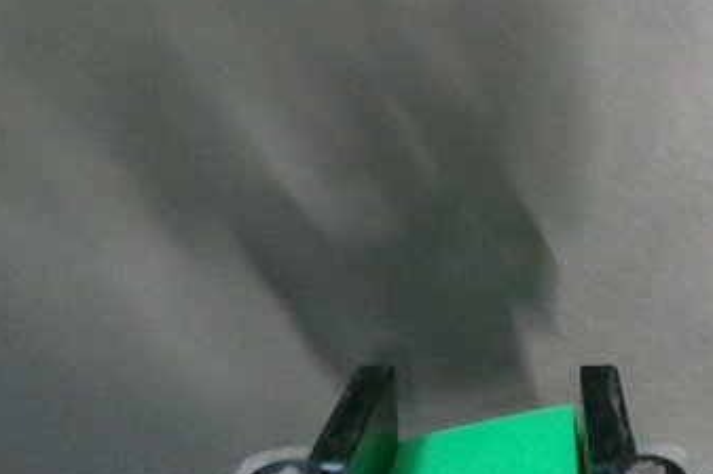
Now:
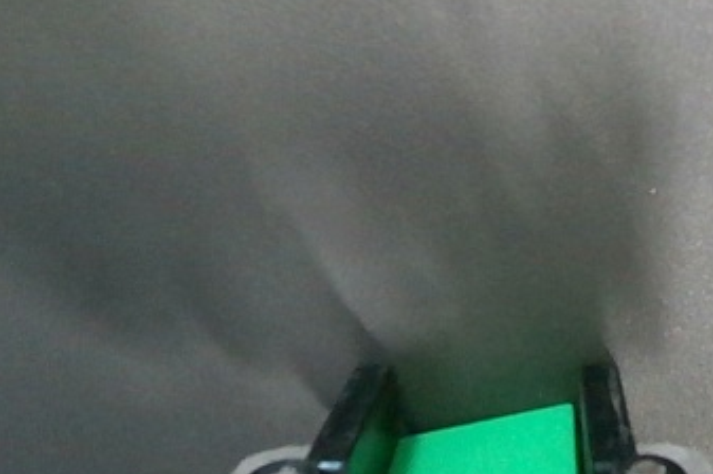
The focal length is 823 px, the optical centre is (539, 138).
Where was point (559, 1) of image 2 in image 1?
[561, 262]
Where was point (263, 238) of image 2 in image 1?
hidden
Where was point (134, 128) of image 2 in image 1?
[226, 372]
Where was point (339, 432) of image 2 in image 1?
on the gripper
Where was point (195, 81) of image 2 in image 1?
[273, 337]
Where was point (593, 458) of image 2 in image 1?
on the gripper
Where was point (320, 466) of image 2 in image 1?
on the gripper
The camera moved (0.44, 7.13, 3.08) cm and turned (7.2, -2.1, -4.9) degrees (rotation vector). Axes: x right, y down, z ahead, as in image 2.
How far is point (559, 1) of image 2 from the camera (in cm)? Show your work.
Match in image 1: (561, 262)
Lens distortion: small
Without the rotation = (561, 262) rotated by (-7.2, 2.1, 4.9) degrees = (577, 373)
Parallax in y = 373 − 1 = 372 px
Pixels from centre = 373 − 138 = 235 px
Depth = (focal length × move down − pixels from centre × move ahead) ÷ parallax = (823 × 7.13 − 235 × 3.08) ÷ 372 = (5867.99 − 723.8) ÷ 372 = 5144.19 ÷ 372 = 13.8 cm
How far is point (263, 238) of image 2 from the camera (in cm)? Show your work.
Match in image 1: hidden, so can't triangulate
Depth by eye ≈ 15.2 cm
